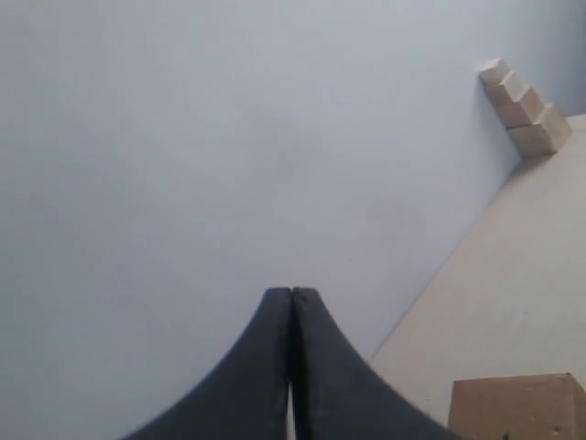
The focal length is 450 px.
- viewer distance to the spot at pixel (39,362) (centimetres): 59.6
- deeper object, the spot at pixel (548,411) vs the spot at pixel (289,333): spot at pixel (548,411)
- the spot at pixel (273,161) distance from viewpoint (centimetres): 74.3
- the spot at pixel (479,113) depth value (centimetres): 97.6
